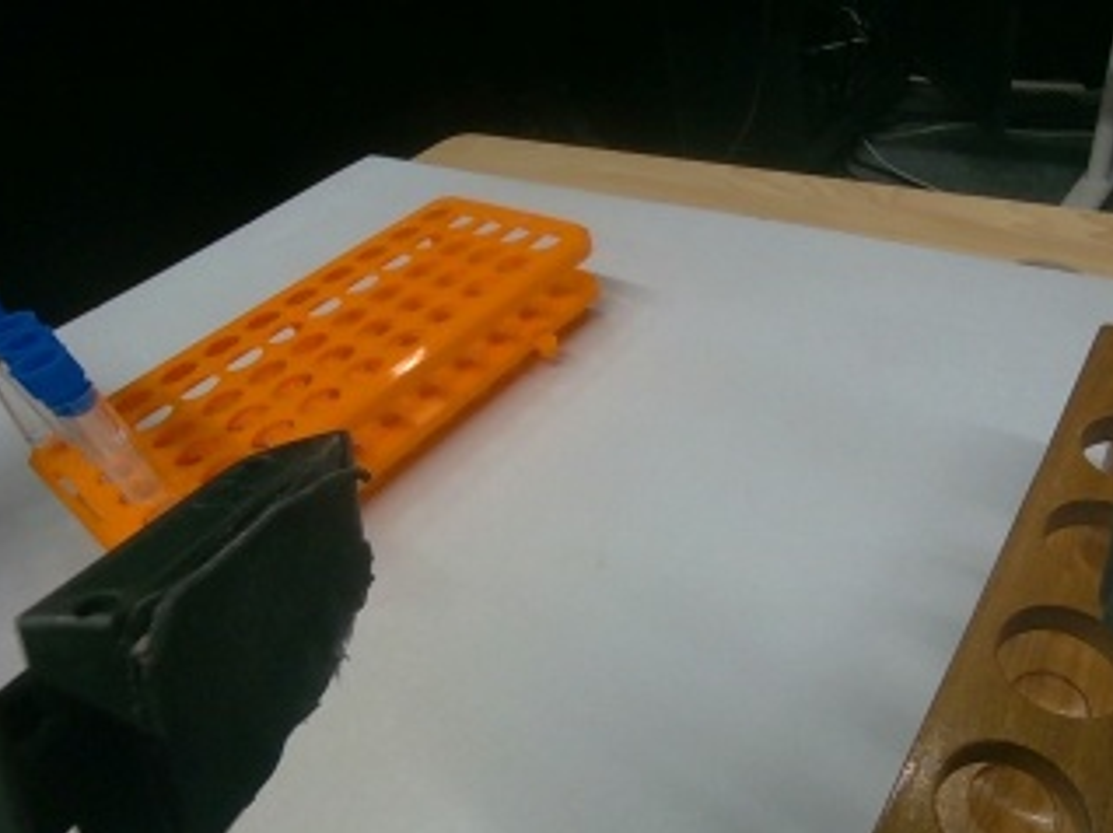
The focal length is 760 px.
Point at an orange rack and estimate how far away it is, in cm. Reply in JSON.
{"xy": [390, 341], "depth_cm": 33.6}
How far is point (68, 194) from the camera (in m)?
0.92
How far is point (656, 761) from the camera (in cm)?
22.2
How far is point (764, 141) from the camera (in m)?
1.61
